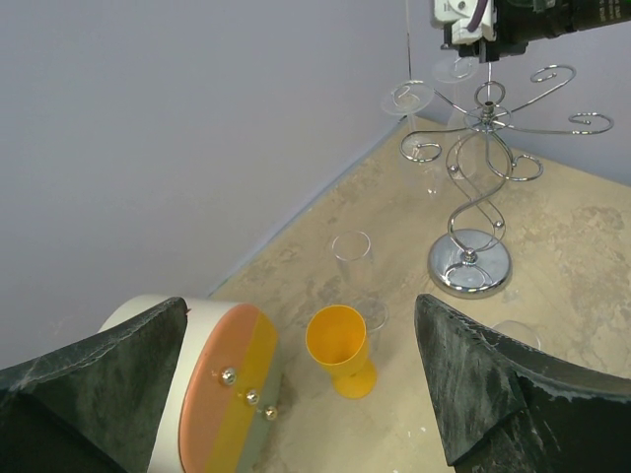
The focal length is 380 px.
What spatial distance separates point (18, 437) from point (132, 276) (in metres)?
0.67

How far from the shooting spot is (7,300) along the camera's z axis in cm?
54.9

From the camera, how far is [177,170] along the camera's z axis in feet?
2.14

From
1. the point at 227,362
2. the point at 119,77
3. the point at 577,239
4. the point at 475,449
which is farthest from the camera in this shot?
the point at 577,239

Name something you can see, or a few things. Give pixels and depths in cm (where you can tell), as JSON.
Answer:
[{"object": "clear wine glass", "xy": [411, 99]}, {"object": "silver wire wine glass rack", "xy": [471, 187]}, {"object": "orange goblet", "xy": [339, 349], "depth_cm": 57.6}]

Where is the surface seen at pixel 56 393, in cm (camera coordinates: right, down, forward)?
(-5.2, 3.0, 7.5)

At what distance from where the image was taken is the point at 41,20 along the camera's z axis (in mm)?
448

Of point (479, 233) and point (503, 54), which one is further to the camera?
point (479, 233)

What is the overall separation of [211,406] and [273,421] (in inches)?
8.29

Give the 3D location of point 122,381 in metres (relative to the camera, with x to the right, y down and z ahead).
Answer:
(-0.052, 0.037, 0.100)

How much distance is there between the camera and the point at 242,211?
2.603 ft

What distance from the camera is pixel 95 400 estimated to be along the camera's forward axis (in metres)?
0.09

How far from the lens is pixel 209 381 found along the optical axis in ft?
1.43

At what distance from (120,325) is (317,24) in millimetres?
755

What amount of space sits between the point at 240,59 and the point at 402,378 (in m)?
0.59

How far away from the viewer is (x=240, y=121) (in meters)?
0.70

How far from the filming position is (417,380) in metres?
0.61

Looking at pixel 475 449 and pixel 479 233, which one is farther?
pixel 479 233
